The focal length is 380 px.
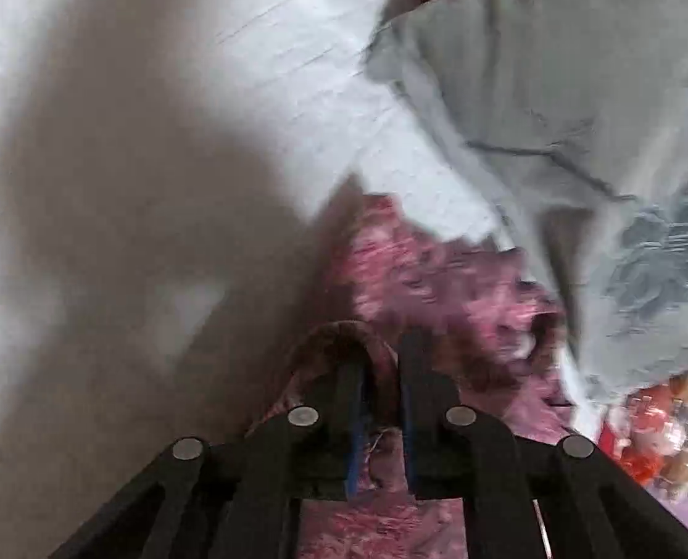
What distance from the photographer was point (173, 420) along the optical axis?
125mm

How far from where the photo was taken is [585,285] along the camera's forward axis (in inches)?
12.12

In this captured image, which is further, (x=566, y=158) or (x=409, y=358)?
(x=566, y=158)

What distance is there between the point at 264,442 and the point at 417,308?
0.125 metres

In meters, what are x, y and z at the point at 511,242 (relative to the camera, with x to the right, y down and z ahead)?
(0.143, -0.031, 0.302)

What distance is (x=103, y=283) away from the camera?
0.110 m

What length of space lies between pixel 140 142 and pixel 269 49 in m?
0.076

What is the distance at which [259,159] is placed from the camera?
0.491 ft

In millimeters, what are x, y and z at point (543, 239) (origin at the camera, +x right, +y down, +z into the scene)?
(172, -33, 295)

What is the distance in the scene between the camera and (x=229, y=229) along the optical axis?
141 mm

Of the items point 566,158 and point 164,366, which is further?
point 566,158

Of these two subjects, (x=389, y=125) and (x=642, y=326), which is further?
(x=642, y=326)

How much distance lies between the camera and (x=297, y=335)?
0.161 metres

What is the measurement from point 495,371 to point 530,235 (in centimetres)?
14.2

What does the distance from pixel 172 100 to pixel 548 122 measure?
0.220 meters

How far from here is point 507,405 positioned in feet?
0.693

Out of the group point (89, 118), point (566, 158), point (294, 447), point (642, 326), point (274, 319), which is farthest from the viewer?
point (642, 326)

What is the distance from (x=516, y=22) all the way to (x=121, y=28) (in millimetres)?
212

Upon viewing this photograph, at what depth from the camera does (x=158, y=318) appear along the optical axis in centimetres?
12.3

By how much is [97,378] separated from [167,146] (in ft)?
0.281

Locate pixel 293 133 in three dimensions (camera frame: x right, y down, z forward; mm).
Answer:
(-24, -65, 161)

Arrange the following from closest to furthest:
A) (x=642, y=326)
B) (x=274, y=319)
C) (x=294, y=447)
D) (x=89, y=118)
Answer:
(x=294, y=447)
(x=89, y=118)
(x=274, y=319)
(x=642, y=326)

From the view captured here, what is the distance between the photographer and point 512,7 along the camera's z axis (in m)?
0.170
